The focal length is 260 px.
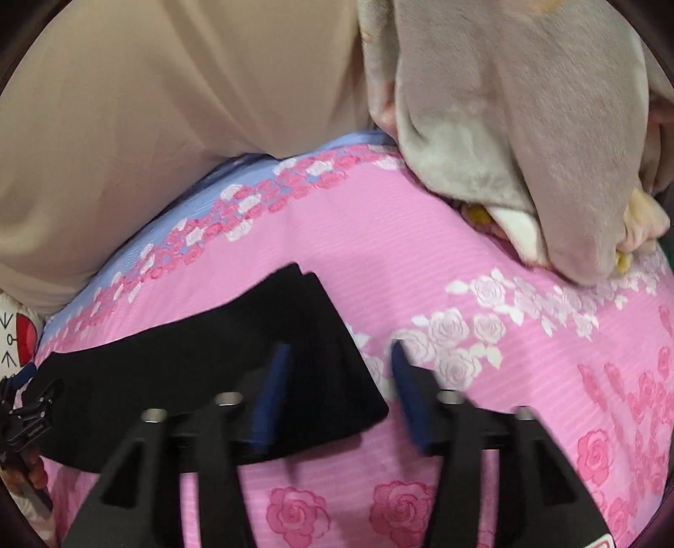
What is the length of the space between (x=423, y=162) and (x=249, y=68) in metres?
0.285

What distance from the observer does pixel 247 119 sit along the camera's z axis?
13.49 inches

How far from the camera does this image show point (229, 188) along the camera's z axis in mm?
413

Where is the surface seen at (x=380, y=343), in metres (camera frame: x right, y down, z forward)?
(0.026, 0.038, 0.162)

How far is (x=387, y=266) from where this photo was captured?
203 millimetres

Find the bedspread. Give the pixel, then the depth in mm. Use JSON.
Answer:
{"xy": [421, 261], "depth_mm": 195}

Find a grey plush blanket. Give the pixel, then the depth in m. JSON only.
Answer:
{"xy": [527, 148], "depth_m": 0.142}

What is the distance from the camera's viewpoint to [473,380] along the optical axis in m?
0.127

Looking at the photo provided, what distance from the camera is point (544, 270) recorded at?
0.157 metres

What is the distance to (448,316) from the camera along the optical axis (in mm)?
158

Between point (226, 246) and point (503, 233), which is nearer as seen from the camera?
point (503, 233)

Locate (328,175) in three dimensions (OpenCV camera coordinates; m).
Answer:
(-0.014, -0.144, 0.330)

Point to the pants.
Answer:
(211,367)

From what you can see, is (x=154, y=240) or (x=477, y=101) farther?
(x=154, y=240)

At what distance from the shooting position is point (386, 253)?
0.695ft

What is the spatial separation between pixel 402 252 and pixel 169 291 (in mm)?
282

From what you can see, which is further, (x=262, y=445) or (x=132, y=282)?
(x=132, y=282)

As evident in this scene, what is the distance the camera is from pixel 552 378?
107 millimetres

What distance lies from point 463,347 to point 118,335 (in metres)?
0.410

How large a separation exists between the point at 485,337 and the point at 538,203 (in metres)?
0.116
